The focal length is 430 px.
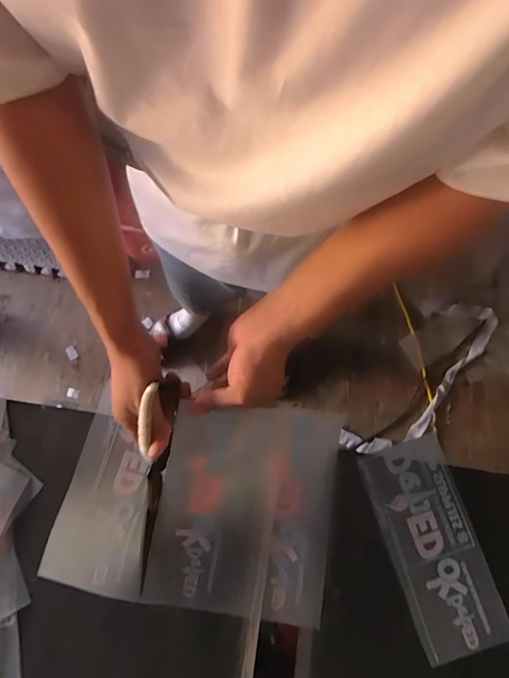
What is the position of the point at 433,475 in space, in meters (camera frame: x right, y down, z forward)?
(0.215, 0.163, 0.514)

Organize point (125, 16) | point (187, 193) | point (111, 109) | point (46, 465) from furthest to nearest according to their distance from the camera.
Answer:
point (46, 465)
point (187, 193)
point (111, 109)
point (125, 16)

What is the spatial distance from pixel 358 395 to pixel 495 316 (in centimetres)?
49.2

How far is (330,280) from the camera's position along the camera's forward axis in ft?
1.26

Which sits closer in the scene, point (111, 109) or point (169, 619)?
point (111, 109)

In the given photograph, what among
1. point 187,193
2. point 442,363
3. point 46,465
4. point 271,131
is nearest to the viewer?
point 271,131

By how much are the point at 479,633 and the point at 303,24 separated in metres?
0.59

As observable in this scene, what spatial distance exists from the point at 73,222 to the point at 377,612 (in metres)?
0.51

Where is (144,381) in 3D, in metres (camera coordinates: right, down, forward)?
(-0.111, 0.043, 0.431)

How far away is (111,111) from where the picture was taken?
0.31 m

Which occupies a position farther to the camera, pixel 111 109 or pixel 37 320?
pixel 37 320

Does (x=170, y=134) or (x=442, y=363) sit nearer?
(x=170, y=134)

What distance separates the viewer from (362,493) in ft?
1.67

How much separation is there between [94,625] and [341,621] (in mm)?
274

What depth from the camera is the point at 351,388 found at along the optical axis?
4.293ft

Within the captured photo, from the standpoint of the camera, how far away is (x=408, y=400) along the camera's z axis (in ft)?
4.23

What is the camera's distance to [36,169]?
1.137 ft

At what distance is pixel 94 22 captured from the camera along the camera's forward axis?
0.727ft

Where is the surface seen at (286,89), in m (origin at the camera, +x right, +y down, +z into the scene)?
(0.018, -0.138, 0.237)

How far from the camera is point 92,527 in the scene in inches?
19.30

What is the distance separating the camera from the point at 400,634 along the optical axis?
0.47 meters

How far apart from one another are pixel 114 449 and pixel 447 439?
1026 millimetres

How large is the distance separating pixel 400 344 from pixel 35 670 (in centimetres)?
115.9
